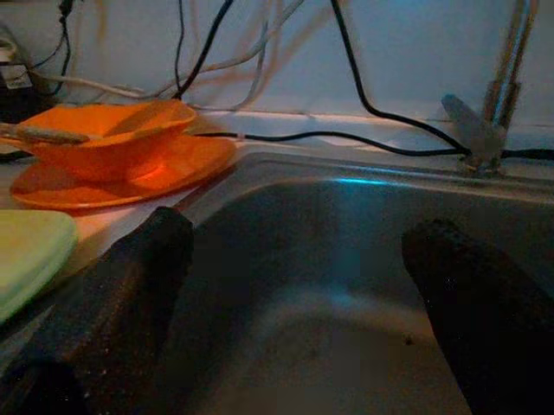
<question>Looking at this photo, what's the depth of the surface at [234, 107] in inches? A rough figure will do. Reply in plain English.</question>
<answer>19 in or so.</answer>
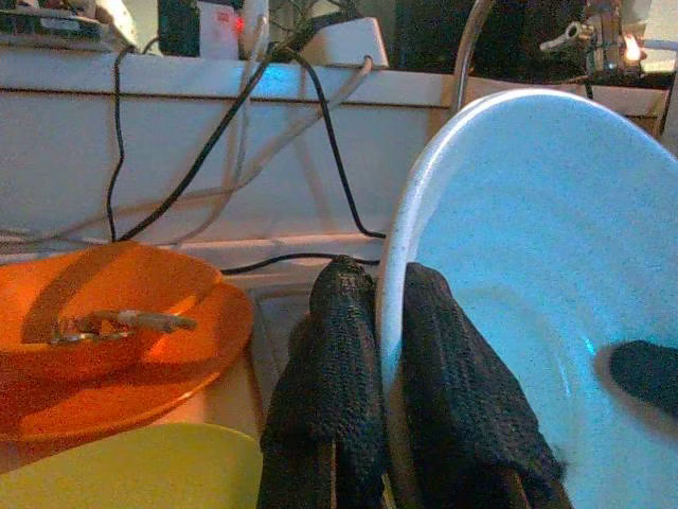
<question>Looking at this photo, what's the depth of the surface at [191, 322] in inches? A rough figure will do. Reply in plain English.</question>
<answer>10 in or so.</answer>
